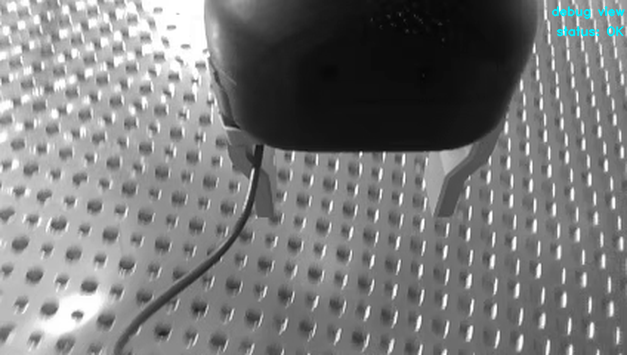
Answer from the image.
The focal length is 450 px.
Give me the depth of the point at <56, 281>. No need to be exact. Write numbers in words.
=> two hundred thirty-one millimetres
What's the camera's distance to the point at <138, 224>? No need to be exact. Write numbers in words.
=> two hundred forty-nine millimetres
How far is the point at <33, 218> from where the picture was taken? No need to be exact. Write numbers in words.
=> two hundred forty-five millimetres
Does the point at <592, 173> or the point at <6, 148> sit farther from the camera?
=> the point at <592, 173>
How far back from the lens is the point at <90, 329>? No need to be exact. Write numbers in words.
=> two hundred twenty millimetres
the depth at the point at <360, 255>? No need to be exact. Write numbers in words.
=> two hundred fifty-five millimetres
